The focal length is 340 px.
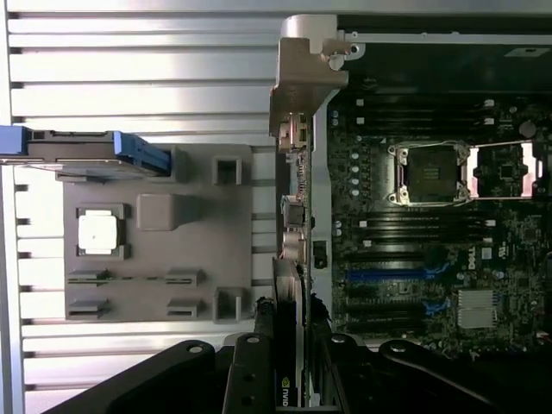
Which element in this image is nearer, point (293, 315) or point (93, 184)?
point (293, 315)

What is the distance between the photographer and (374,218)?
39.0cm

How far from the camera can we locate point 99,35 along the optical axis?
1.294 feet

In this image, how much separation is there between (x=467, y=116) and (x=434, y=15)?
0.130 meters

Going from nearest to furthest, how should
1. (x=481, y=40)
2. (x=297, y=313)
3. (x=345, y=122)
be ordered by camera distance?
1. (x=297, y=313)
2. (x=481, y=40)
3. (x=345, y=122)

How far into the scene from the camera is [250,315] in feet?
1.335

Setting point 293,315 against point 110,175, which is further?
point 110,175

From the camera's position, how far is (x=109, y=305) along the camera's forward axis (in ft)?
1.302

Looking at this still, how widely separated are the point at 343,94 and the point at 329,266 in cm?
22.6

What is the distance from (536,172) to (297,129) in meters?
0.330

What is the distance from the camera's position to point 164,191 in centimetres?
39.4

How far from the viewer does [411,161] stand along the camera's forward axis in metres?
0.389

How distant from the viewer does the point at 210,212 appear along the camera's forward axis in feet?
1.313

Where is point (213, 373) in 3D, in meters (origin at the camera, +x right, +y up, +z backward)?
(-0.018, -0.047, -0.097)

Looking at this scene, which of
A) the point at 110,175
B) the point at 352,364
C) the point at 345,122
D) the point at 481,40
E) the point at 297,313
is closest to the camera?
the point at 352,364

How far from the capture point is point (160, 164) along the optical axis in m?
0.335

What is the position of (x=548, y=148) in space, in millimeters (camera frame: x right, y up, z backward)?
(327, 74, -401)

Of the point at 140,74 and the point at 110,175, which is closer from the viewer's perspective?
the point at 110,175

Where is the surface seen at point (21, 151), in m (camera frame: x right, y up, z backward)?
(-0.181, 0.043, -0.240)

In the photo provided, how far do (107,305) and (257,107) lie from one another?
11.54 inches

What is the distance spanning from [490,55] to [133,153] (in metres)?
0.295

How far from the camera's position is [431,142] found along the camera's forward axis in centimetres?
38.9

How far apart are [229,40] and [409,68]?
21.1 centimetres
